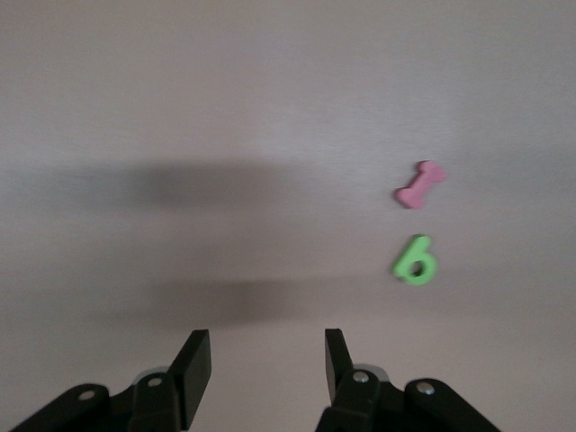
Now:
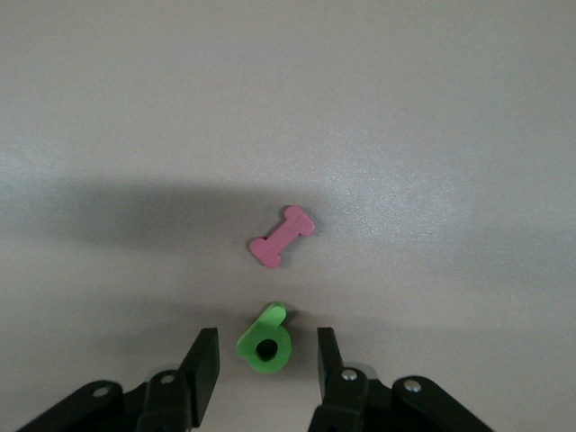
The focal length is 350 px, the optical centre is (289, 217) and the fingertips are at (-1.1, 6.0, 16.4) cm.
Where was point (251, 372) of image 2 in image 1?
[404, 286]
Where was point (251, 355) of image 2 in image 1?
[404, 273]
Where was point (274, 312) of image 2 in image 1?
[421, 240]
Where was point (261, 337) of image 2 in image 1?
[411, 259]
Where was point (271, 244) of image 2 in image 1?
[412, 191]
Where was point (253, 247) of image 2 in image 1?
[398, 196]
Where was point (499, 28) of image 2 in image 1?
out of view
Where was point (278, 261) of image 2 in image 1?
[420, 203]
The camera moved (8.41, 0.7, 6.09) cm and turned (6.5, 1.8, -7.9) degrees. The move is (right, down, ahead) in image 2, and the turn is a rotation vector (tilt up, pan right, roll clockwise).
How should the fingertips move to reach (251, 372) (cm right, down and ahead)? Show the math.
In image 1: (404, 286)
Lens distortion: small
Corrected for the turn = (404, 286) rotated by (-6.5, -1.8, 7.9) degrees = (382, 342)
Disparity in x = 382 - 251 = 131 px
Pixels from centre = 382 - 289 = 93 px
Depth = (focal length * move right - pixels from centre * move ahead) / disparity = (350 * 8.41 - 93 * 6.09) / 131 = (2943.5 - 566.37) / 131 = 2377.13 / 131 = 18.1 cm
Right of the camera = (x - centre x) * depth / focal length = (251 - 289) * 18.1 / 350 = -2.0 cm
Down from the camera = (y - centre y) * depth / focal length = (372 - 217) * 18.1 / 350 = 8.0 cm
From the fingertips = (right, down, depth) - fingertips = (-2.0, 8.0, 18.1) - (-1.1, 6.0, 16.4) = (-0.9, 2.0, 1.7) cm
Between the fingers? no
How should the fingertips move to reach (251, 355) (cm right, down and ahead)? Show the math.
In image 1: (404, 273)
Lens distortion: small
Corrected for the turn = (404, 273) rotated by (-6.5, -1.8, 7.9) degrees = (383, 329)
Disparity in x = 383 - 251 = 132 px
Pixels from centre = 383 - 289 = 94 px
Depth = (focal length * move right - pixels from centre * move ahead) / disparity = (350 * 8.41 - 94 * 6.09) / 132 = (2943.5 - 572.46) / 132 = 2371.04 / 132 = 18.0 cm
Right of the camera = (x - centre x) * depth / focal length = (251 - 289) * 18.0 / 350 = -2.0 cm
Down from the camera = (y - centre y) * depth / focal length = (355 - 217) * 18.0 / 350 = 7.1 cm
From the fingertips = (right, down, depth) - fingertips = (-2.0, 7.1, 18.0) - (-1.1, 6.0, 16.4) = (-0.9, 1.1, 1.6) cm
Between the fingers? maybe
